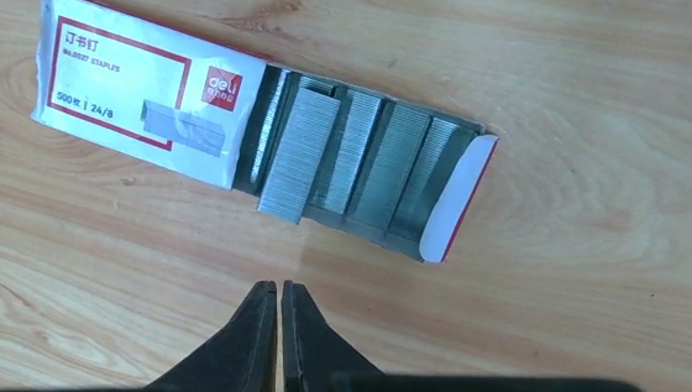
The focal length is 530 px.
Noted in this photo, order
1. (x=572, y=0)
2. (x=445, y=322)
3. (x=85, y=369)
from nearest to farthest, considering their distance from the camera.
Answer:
(x=572, y=0)
(x=445, y=322)
(x=85, y=369)

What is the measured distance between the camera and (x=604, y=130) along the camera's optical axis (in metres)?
0.149

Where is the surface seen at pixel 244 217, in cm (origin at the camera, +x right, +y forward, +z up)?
(-3.3, 16.6, -0.7)

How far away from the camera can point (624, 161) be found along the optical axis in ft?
0.496

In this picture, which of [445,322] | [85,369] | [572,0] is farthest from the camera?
[85,369]

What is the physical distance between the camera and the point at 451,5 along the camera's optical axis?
14.6 cm

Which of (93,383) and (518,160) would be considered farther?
(93,383)

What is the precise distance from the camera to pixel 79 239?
0.175 m

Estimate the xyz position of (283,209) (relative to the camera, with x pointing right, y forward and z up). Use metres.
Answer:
(-0.018, 0.148, -0.004)

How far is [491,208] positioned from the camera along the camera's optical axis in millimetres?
157

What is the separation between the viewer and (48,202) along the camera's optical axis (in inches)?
6.79

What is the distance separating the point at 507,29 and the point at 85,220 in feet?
0.468

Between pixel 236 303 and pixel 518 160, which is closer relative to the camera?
pixel 518 160

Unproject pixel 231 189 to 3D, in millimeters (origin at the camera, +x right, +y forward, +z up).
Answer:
(-36, 164, 2)

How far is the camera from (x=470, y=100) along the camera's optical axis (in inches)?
5.95

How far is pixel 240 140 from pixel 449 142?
5.7 cm

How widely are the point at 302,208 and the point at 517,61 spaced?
0.068 meters

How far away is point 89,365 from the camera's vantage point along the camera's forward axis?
187mm

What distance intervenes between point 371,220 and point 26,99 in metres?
0.119

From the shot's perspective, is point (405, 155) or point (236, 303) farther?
point (236, 303)

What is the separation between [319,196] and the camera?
0.151m

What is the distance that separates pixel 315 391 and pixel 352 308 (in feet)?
0.321

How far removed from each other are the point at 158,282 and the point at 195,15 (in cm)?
8.7
